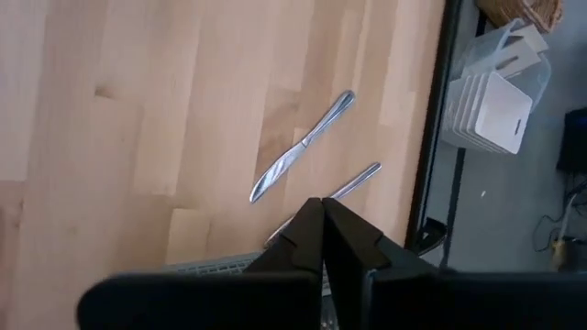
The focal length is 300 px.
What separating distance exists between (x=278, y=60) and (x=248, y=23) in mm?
57

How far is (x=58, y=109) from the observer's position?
30.0 centimetres

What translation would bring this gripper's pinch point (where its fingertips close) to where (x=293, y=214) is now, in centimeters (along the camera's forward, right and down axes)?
(31.3, -0.9, 5.3)

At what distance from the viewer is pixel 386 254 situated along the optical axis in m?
0.066

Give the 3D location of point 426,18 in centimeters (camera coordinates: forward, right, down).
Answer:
(49.2, 22.1, -23.9)

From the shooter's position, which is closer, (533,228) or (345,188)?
(345,188)

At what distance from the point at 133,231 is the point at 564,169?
302.4 cm

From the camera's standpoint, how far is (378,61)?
45.9cm

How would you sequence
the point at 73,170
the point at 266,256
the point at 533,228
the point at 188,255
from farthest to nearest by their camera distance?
the point at 533,228 → the point at 188,255 → the point at 73,170 → the point at 266,256

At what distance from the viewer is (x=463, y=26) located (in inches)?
67.23

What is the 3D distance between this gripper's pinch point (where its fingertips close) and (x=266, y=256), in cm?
4.7

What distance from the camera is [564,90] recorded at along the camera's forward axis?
7.388 feet

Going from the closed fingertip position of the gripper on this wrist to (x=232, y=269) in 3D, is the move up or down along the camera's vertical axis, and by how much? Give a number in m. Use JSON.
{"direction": "down", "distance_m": 0.106}

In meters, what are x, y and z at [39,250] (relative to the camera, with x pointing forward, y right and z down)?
(0.304, -0.258, 0.090)

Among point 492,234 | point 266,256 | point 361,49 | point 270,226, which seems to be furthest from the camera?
point 492,234

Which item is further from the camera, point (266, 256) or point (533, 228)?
point (533, 228)

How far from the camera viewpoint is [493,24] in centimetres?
177.0

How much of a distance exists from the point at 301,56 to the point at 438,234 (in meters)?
0.371

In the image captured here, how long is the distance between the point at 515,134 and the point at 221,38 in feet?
5.550

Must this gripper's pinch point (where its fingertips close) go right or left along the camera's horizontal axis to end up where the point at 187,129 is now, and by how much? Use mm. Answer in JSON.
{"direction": "left", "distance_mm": 134}

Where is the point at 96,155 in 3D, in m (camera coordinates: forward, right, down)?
(0.317, -0.208, -0.008)

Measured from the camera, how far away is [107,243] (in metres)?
0.329

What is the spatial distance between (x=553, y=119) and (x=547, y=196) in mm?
588

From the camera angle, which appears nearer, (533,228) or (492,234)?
(492,234)

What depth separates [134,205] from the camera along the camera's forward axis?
0.337 metres

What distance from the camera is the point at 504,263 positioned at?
2137 millimetres

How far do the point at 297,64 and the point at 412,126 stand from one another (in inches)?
8.95
